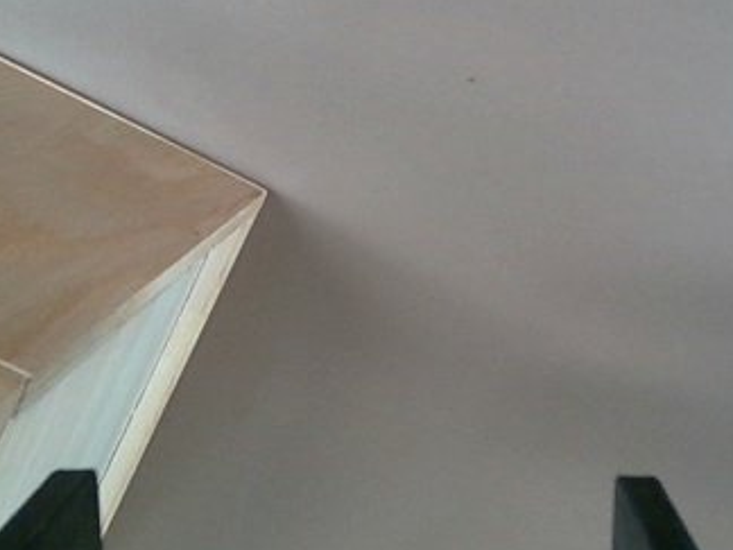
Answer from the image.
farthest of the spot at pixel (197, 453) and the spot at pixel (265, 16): spot at pixel (197, 453)
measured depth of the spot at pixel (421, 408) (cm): 57.2
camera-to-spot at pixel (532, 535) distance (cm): 59.0
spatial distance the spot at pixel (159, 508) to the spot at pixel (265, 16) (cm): 32.3
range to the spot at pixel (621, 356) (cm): 54.5
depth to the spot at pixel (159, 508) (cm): 61.4
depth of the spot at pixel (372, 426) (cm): 58.0
